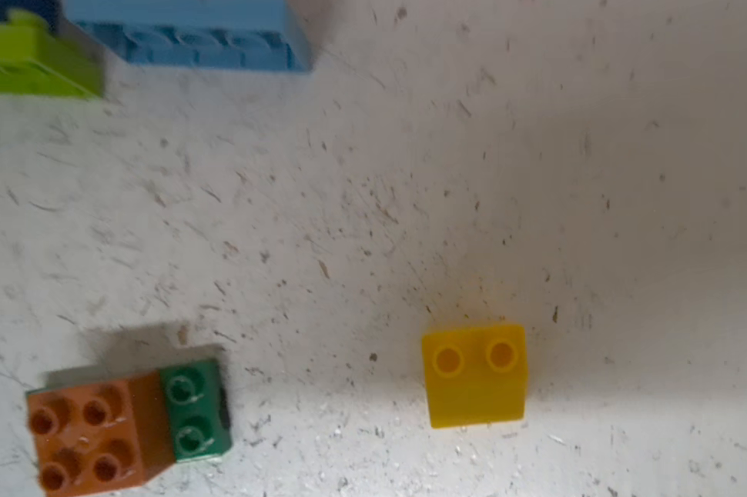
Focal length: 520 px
Q: gripper aperture needed for the yellow brick near (x=473, y=376), in meters?
A: 0.032
Q: What's the depth of the orange brick near (x=92, y=435) in this frame, in meters?
A: 0.157
Q: Estimate the camera's range to the green brick near (x=196, y=415). Report lengths in meters.
A: 0.176
